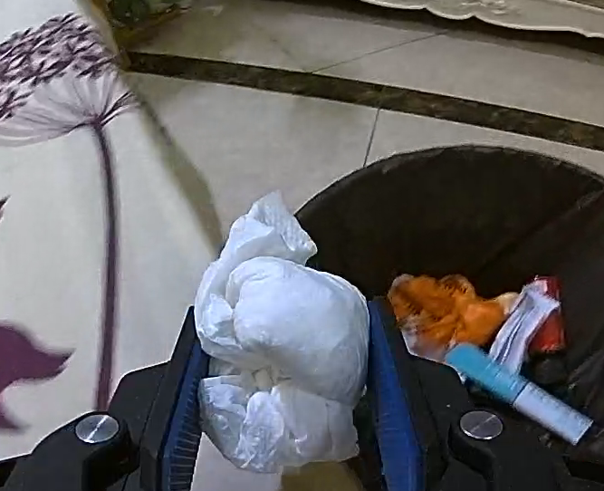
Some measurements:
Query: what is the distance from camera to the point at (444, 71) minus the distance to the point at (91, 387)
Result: 120.2 centimeters
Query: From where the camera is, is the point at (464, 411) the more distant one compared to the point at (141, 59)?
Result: No
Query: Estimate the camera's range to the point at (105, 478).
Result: 7.2 centimeters
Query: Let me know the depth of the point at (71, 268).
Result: 18.1 centimeters
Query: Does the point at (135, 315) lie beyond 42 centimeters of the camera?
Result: No
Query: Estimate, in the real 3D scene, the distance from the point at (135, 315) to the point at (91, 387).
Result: 2.8 centimeters
